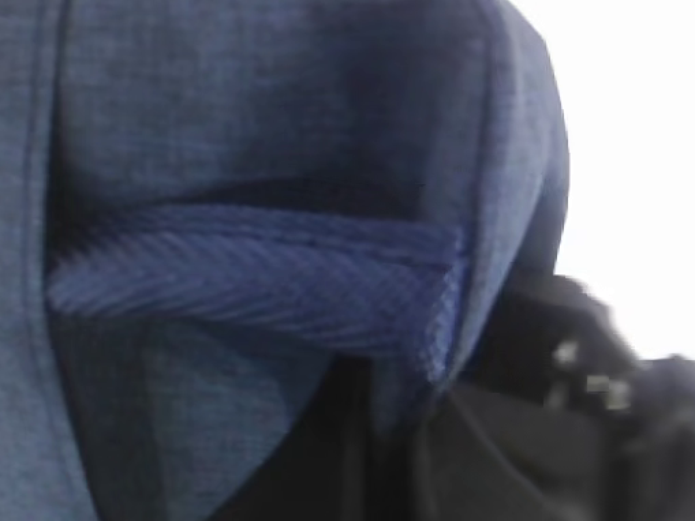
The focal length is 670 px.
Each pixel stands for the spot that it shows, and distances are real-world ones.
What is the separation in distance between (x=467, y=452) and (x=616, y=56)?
0.51 m

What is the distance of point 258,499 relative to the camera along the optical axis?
0.246 feet

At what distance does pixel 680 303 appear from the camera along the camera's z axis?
0.63m

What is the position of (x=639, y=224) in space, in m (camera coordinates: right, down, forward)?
(0.252, -0.031, 0.573)

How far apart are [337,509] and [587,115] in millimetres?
493

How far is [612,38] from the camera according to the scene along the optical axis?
0.51 metres

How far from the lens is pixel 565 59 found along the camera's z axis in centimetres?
48.2

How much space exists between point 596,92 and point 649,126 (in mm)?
84

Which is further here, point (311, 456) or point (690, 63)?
point (690, 63)

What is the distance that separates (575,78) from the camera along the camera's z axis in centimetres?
49.2

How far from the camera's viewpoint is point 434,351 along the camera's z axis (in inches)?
3.23

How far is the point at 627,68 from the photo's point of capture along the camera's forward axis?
53.0cm

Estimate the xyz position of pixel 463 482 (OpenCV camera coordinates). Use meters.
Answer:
(0.013, 0.025, 0.078)

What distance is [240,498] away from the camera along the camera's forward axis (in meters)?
0.08

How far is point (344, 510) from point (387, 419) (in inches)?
0.87
